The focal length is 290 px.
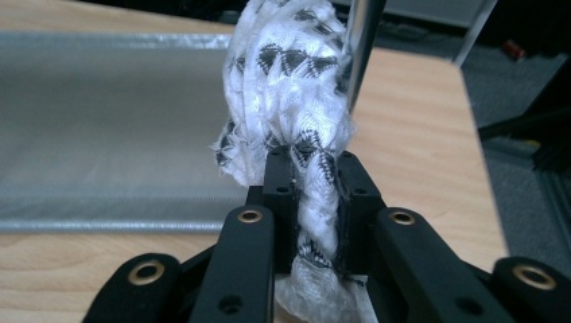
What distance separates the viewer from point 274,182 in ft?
0.274

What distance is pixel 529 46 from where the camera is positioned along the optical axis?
165.9cm

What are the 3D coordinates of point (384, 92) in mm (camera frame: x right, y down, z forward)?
(109, -76, 321)

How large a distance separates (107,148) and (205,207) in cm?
11.0

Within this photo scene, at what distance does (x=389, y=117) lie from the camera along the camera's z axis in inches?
11.56

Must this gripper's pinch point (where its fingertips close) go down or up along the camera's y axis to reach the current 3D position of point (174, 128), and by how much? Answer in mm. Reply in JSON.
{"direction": "up", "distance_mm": 37}

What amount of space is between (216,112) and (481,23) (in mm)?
1501

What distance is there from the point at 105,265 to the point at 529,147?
146.9 centimetres

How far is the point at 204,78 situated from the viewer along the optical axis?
322 millimetres

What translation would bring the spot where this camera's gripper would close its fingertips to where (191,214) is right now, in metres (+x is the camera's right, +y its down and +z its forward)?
(-0.077, 0.033, 0.102)

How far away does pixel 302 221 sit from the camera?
0.286 feet

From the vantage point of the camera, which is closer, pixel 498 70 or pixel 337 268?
pixel 337 268

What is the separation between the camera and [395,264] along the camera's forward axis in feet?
0.202

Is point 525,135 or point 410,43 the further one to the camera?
point 410,43

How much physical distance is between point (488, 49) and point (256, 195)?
2.120 metres

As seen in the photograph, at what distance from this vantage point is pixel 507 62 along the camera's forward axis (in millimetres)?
1617

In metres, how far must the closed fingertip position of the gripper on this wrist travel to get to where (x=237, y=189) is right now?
0.128

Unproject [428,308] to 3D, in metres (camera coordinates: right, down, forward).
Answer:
(0.024, 0.025, 0.049)

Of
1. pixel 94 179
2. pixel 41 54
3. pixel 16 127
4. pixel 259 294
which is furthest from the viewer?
pixel 41 54

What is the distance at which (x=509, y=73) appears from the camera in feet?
5.066

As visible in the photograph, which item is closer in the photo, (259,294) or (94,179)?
(259,294)

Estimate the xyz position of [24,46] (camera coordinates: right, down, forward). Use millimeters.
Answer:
(-311, -138, 348)

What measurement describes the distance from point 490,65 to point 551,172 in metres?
0.766

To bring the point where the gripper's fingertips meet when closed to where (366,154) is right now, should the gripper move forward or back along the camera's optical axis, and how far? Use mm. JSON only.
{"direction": "forward", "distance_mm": 149}

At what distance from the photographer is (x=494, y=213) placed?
0.743 ft

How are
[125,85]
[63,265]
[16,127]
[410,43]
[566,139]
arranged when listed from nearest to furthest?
[63,265]
[16,127]
[125,85]
[566,139]
[410,43]

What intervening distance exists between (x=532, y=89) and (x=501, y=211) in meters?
0.872
